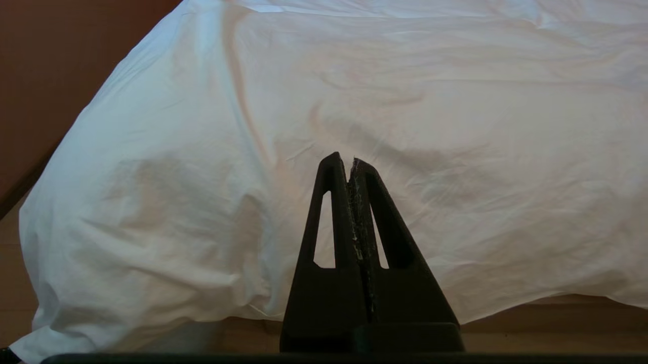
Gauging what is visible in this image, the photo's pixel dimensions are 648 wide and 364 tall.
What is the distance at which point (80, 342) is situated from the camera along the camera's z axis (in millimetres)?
354

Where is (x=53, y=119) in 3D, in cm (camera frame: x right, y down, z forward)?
(-100.4, -24.0, 119.9)

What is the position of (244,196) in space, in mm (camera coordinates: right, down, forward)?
(-82, 13, 332)

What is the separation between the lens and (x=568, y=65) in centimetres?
43.7

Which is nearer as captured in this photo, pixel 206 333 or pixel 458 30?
pixel 458 30

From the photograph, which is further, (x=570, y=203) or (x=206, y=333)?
(x=206, y=333)

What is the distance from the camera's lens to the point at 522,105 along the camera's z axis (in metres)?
0.36

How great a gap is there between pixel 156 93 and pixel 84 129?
0.10 m

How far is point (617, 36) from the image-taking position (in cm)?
53.3

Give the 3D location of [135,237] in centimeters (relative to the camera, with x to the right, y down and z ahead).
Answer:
(-20.2, 5.7, 34.7)

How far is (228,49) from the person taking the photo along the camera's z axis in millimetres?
418

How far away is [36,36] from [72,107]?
26.1 centimetres

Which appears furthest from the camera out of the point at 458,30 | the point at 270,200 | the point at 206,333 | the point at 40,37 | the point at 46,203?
the point at 40,37

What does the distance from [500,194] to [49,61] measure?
1.52 meters

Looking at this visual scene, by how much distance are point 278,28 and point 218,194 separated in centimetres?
30.5

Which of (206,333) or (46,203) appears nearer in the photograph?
(46,203)

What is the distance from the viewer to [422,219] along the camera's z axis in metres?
0.35

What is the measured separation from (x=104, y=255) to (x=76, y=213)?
5.8cm

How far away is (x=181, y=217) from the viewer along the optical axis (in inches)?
14.03

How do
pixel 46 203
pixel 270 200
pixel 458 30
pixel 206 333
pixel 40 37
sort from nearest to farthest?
pixel 270 200 < pixel 46 203 < pixel 458 30 < pixel 206 333 < pixel 40 37

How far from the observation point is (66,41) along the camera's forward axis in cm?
124.5

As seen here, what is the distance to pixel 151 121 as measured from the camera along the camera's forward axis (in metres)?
0.36

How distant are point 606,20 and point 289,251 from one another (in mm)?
729
